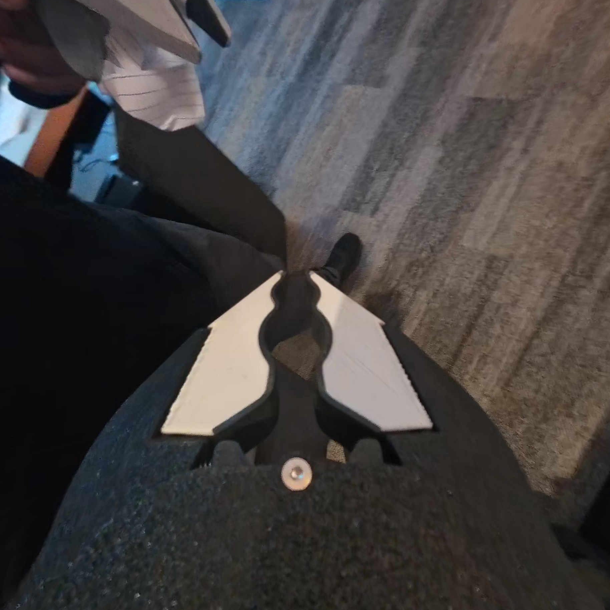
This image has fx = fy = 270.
[request] I'd like the distance from the camera to the spot at [358, 51]. Reply in plain English.
[reply] About 1.123 metres.
[request] Which of these is closer to the viewer: the spot at [330, 229] or the spot at [246, 232]? Reply in plain English.
[reply] That's the spot at [246, 232].
[request] How far does the spot at [286, 212] lie from the point of view of this shot? Reply in plain English.
[reply] Close to 1.135 metres.
[request] how far apart the spot at [18, 282] and the spot at [10, 538]
Reply in plain English.
[reply] 0.140 metres
